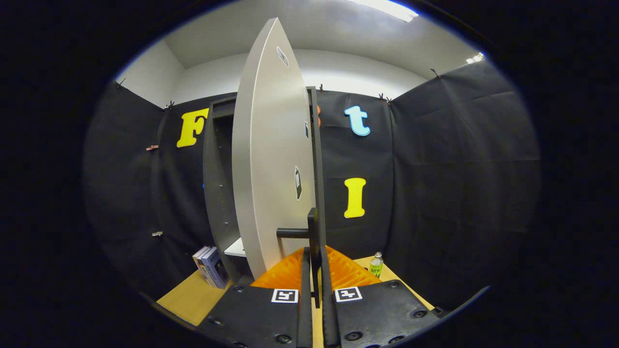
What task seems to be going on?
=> Opening or closing a cabinet door.
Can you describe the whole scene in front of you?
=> A tall, pale cabinet door stands open in the middle of the view, with a dark handle near its lower part. Black cloth covers the walls behind it, decorated with large yellow and blue letters. A light wooden surface below holds a bottle with a green label and what look like some books or boxes.
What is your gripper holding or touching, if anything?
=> It appears to be at the dark handle of the pale cabinet door.
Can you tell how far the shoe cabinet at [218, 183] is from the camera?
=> 489 mm
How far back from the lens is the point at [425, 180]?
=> 870 mm
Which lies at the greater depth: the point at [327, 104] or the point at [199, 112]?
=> the point at [327, 104]
